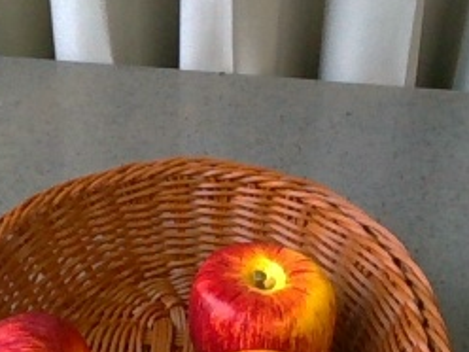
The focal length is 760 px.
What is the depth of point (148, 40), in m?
0.720
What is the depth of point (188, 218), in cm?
44.5
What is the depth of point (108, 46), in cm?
69.7
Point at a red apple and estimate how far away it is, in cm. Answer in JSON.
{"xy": [263, 296], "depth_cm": 33.3}
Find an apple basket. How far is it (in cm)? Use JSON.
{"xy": [103, 250], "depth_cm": 43.4}
